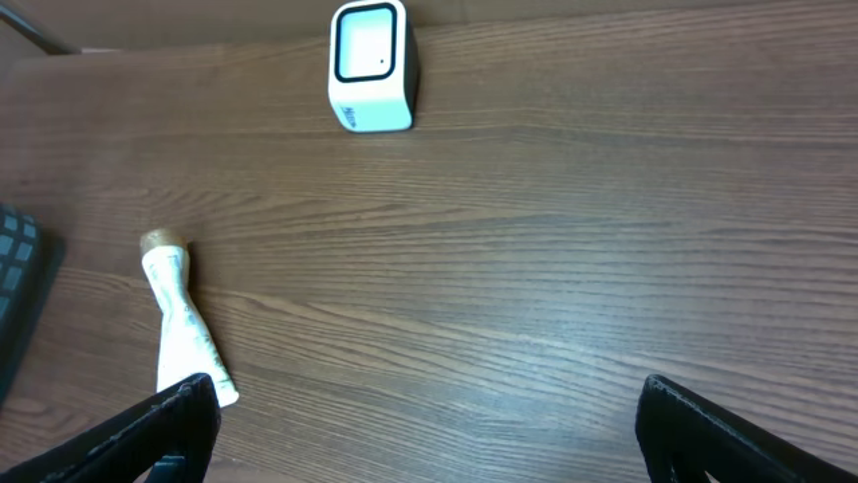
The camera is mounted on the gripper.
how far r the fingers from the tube approximately 426 mm
